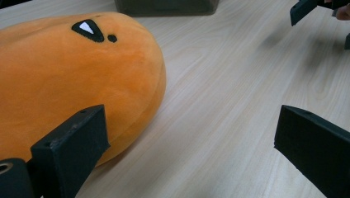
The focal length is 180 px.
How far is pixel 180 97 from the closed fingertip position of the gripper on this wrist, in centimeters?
10.4

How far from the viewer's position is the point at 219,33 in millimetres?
314

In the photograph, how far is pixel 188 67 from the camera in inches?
9.97

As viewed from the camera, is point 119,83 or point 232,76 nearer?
point 119,83

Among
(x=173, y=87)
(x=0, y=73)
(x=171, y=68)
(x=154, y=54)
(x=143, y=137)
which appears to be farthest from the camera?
(x=171, y=68)

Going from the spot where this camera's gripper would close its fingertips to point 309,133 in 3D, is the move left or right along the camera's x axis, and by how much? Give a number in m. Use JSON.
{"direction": "right", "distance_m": 0.047}

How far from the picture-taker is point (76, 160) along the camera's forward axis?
63 millimetres

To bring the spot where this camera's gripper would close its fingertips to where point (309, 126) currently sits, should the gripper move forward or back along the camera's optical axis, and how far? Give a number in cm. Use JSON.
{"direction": "back", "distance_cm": 3.9}

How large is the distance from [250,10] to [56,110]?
1.341ft

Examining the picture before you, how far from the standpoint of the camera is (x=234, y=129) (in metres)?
0.192

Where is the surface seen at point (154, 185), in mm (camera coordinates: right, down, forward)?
(-17, 74, 152)

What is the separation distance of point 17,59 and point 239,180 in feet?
0.592

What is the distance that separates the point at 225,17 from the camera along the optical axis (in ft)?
1.159

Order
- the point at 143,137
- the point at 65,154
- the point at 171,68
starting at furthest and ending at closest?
the point at 171,68 → the point at 143,137 → the point at 65,154

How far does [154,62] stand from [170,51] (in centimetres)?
15.1

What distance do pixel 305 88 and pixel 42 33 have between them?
0.283 m

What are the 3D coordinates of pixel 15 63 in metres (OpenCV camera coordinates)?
(-0.085, -0.019, 0.094)

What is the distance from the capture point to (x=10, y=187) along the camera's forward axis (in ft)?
0.151

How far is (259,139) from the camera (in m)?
0.184

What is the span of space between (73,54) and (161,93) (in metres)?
0.072

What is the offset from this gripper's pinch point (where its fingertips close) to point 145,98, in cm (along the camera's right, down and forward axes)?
(-3.1, -0.8, 1.4)

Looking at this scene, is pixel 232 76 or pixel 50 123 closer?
pixel 50 123

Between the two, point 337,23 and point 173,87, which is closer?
point 173,87

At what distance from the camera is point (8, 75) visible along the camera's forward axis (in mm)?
93

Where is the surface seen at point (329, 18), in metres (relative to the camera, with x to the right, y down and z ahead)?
(0.318, -0.166, 0.366)

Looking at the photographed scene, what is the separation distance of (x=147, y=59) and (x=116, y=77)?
1.03 inches

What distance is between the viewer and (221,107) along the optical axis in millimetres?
210
